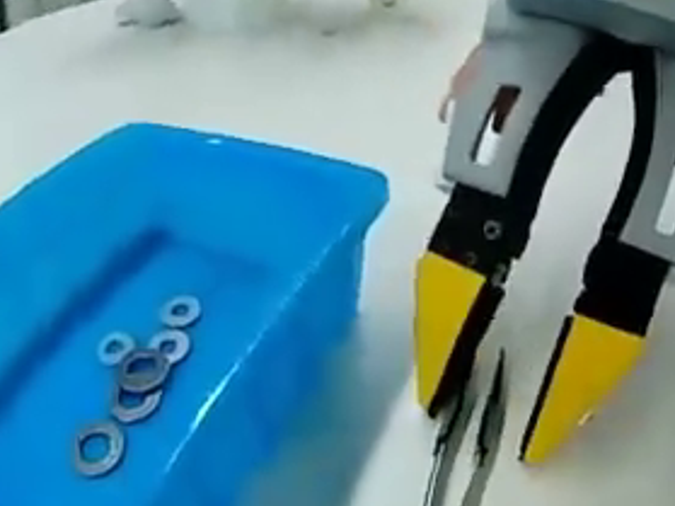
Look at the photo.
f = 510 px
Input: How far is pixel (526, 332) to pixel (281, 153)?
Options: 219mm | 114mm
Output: 114mm
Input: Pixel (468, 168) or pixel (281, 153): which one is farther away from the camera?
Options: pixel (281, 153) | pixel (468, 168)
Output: pixel (281, 153)
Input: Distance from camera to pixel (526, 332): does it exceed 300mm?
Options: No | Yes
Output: No
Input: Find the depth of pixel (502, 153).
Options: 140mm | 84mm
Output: 140mm
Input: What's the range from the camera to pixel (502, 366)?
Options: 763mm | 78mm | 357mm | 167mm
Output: 167mm
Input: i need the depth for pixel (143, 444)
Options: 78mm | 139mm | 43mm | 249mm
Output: 139mm
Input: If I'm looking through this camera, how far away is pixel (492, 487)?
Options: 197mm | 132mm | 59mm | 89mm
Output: 132mm
